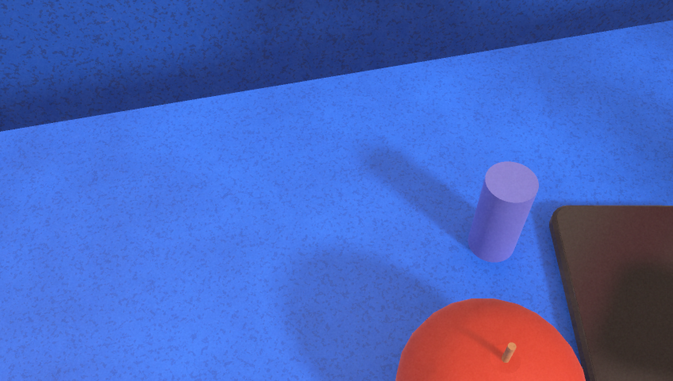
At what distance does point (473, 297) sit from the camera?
0.271 meters

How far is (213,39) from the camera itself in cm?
70.9

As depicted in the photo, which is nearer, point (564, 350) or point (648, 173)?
point (564, 350)

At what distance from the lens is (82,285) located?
279mm

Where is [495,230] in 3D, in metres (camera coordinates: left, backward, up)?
(-0.070, -0.261, -0.018)

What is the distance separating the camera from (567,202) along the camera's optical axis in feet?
0.990

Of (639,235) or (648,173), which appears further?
(648,173)

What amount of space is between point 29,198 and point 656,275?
308 mm

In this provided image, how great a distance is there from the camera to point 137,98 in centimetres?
75.2

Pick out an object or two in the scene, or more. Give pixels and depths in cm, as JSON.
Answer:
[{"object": "cylinder", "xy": [501, 210], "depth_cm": 25.0}]

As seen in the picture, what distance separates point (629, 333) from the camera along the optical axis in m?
0.250

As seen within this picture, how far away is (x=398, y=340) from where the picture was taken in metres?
0.259

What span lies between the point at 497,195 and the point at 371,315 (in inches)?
3.01

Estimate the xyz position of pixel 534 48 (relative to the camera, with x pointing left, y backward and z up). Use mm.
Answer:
(-124, -374, 89)

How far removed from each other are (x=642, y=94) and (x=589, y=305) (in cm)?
15.4

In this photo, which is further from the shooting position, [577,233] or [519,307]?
[577,233]

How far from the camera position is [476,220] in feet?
0.884
